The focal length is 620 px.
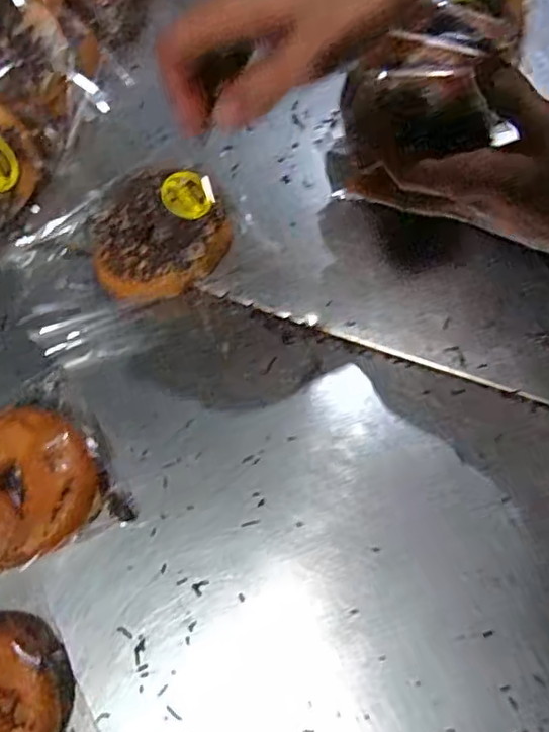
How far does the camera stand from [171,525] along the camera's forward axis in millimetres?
413

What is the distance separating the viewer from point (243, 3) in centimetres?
28.8

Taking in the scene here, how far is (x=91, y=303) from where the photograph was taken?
1.492ft

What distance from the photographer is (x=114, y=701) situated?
1.280ft

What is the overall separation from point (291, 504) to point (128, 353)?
15.6 cm

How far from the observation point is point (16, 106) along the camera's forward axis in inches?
18.14

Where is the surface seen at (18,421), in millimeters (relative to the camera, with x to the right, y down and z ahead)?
(-163, 35, 406)

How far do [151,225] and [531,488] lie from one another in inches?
12.52

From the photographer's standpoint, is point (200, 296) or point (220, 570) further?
point (200, 296)

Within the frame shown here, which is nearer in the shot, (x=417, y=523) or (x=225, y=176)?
(x=417, y=523)

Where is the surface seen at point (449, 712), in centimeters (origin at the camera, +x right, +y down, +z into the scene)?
(10.3, 20.3, 37.7)

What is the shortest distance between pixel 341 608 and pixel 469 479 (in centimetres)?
11.7

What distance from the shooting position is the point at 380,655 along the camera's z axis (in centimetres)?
38.5

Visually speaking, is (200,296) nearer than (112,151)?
Yes

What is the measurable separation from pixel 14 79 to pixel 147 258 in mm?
166

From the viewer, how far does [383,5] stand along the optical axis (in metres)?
0.28

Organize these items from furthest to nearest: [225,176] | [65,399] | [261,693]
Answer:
1. [225,176]
2. [65,399]
3. [261,693]

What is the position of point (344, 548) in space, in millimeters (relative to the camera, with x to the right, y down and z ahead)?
(45, 116, 406)

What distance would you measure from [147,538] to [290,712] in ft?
0.44

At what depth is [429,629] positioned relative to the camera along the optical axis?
389 mm

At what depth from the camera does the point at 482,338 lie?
43.8 centimetres

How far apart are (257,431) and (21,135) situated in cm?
27.8

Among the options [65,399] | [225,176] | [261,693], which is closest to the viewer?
[261,693]
